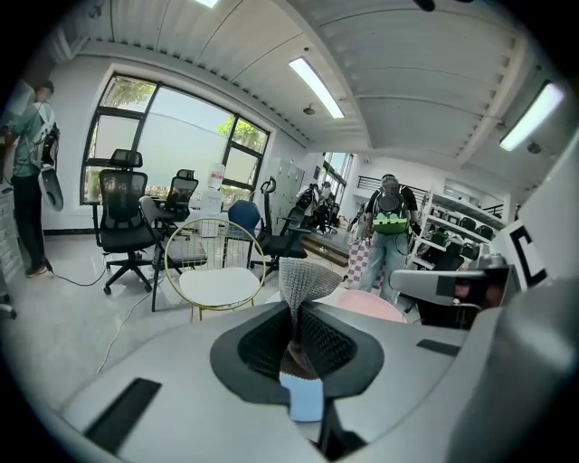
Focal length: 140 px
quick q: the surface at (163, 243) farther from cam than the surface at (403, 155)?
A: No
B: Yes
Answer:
A
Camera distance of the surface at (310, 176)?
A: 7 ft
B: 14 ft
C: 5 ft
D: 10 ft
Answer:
B
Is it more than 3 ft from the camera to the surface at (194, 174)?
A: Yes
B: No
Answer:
A
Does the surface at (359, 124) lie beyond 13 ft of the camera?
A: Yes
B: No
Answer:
B
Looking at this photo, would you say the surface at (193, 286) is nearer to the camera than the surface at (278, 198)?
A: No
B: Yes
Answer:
B
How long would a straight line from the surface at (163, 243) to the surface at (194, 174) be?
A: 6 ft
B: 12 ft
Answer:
A
